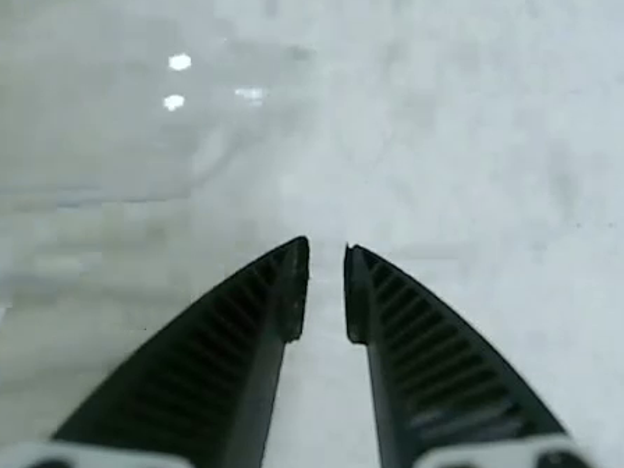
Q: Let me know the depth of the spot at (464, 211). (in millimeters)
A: 157 millimeters.
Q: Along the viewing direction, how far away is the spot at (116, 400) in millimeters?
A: 93 millimeters.
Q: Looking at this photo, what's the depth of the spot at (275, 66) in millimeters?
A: 156 millimeters.
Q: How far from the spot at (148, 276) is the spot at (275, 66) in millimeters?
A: 59 millimeters.
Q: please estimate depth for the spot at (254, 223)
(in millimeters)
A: 152 millimeters.
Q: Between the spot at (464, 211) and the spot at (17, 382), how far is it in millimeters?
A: 110 millimeters.
